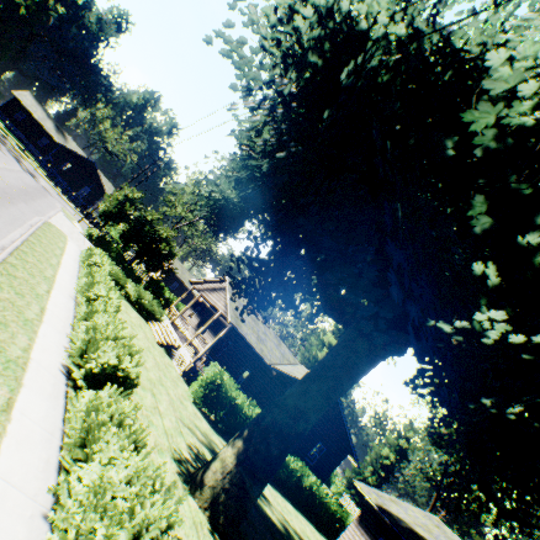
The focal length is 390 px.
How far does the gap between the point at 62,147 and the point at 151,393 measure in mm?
61664

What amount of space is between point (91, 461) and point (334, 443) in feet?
87.7

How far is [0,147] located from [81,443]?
37.1m

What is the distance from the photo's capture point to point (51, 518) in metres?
5.58

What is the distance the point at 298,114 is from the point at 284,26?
1.99m

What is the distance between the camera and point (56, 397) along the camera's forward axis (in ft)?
28.8

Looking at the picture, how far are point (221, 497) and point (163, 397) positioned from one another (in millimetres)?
6617

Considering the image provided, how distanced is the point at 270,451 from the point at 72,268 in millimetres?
14818

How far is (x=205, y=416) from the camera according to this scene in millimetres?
22060

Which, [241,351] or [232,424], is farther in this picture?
[241,351]

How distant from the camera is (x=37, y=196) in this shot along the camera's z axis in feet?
102

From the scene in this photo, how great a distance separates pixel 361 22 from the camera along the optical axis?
798 cm

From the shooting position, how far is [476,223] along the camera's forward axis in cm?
815

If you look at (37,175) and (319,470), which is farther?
(37,175)

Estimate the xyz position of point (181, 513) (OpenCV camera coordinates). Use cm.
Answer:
(-222, 604, 1024)

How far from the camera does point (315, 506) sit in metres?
26.8

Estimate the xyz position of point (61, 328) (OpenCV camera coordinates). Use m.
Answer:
(-6.58, 1.80, 12.36)

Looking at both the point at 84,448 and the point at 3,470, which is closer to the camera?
the point at 3,470

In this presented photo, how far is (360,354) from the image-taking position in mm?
12879

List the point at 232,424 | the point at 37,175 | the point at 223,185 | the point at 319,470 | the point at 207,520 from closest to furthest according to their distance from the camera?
the point at 207,520 < the point at 223,185 < the point at 232,424 < the point at 319,470 < the point at 37,175

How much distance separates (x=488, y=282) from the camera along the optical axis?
7.30 meters

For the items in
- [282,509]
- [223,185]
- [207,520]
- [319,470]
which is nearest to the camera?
[207,520]

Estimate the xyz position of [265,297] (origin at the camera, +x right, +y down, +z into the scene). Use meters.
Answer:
(-0.19, 1.06, 15.85)
